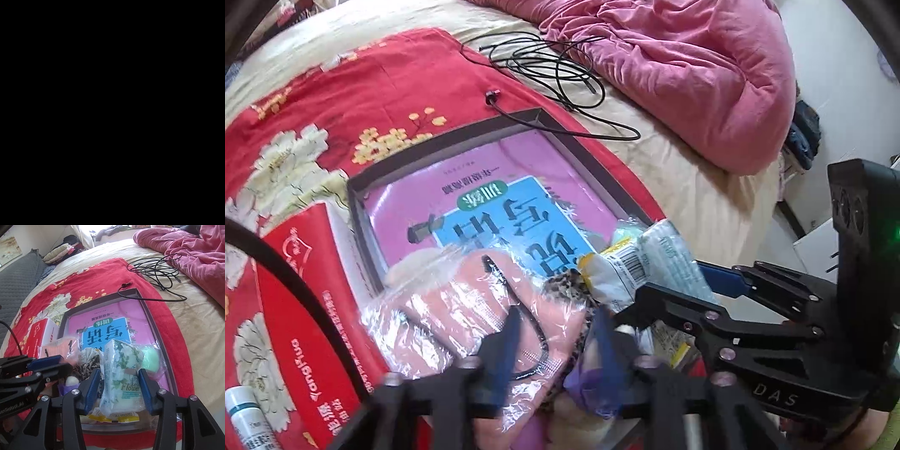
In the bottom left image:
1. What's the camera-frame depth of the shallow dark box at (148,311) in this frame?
211 mm.
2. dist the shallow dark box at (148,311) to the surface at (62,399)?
211 mm.
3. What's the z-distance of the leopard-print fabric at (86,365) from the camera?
166 mm.
